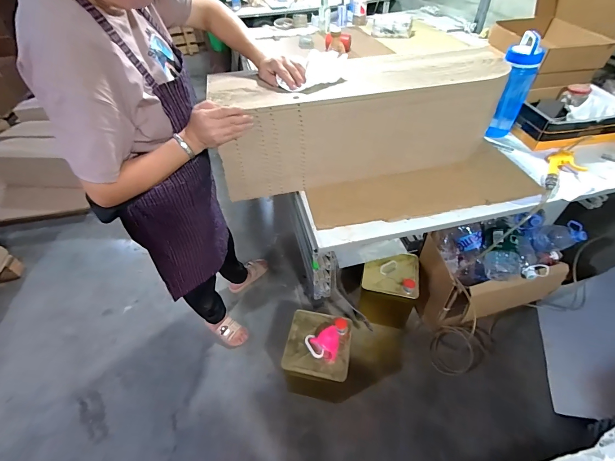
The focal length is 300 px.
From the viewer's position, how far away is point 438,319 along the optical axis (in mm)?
1374

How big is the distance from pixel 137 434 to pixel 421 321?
1.34 meters

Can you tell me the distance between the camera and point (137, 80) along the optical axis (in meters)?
0.58

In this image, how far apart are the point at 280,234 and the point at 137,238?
1191 millimetres

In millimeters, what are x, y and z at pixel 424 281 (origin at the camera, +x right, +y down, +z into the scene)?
(540, 235, 1394)

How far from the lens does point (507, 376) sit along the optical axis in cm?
132.1

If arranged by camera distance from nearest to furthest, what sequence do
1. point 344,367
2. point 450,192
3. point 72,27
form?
point 72,27 → point 450,192 → point 344,367

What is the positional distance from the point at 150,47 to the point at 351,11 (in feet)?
6.50

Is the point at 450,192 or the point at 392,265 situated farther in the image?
the point at 392,265

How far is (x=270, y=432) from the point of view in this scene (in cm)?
123.8

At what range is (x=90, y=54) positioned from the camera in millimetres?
500

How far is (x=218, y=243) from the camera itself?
3.577 feet

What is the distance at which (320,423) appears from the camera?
1217mm

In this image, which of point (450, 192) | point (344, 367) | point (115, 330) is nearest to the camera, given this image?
point (450, 192)

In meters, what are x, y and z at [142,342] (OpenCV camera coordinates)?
(-0.829, 0.563, 1.518)

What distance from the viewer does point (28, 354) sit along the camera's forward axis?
153.7 centimetres

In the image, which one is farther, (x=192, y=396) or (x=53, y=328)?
(x=53, y=328)

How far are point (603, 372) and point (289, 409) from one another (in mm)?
1322

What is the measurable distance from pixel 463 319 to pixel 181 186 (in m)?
1.13

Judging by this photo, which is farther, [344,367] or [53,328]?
[53,328]

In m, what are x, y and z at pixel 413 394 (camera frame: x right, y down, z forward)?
(0.463, 0.718, 1.318)

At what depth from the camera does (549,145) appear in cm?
97.1

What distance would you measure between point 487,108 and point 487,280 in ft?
2.00
